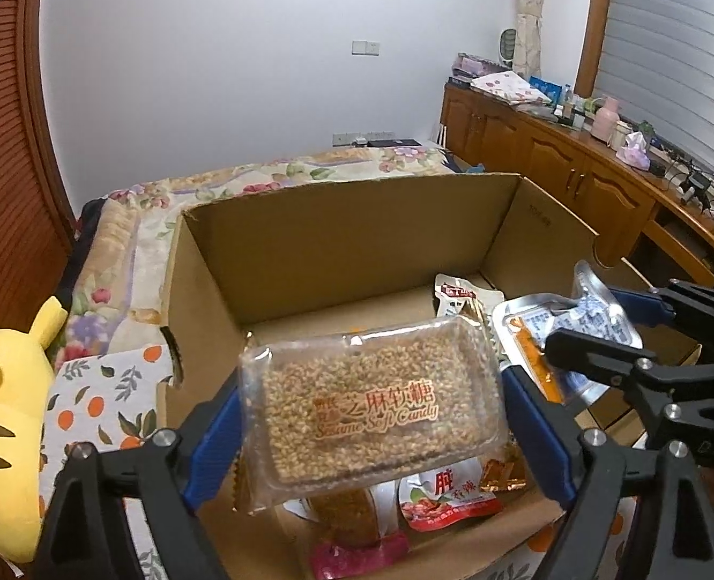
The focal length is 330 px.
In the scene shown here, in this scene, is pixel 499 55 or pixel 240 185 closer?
pixel 240 185

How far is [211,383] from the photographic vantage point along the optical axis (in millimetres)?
172

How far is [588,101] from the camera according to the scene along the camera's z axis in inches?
48.17

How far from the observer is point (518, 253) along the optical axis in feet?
0.997

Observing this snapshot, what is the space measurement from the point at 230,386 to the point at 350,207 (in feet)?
0.608

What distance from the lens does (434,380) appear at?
0.343 feet

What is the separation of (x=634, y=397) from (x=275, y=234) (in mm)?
245

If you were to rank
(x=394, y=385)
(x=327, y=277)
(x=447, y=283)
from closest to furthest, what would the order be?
(x=394, y=385) < (x=327, y=277) < (x=447, y=283)

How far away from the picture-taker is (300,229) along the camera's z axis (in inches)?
9.83

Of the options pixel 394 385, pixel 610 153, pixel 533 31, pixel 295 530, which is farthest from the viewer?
pixel 533 31

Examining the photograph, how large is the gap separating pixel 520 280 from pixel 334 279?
0.607 ft

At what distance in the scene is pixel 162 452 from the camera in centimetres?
6.7

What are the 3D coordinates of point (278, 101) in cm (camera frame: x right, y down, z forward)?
(-47.0, -107.4, 163.4)

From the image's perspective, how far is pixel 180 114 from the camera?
1.457 metres

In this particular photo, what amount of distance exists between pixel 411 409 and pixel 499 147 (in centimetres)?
188.2

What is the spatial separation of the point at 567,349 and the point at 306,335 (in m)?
0.217

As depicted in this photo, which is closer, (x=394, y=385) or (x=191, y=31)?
(x=394, y=385)

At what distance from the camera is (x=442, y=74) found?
1.798 metres

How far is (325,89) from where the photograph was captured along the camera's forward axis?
1.675 metres

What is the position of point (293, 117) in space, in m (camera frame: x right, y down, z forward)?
(-0.391, -1.013, 1.735)

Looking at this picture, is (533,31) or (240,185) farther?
(533,31)

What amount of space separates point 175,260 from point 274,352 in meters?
0.106

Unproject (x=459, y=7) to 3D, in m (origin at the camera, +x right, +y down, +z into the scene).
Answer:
(0.619, -1.811, 1.455)
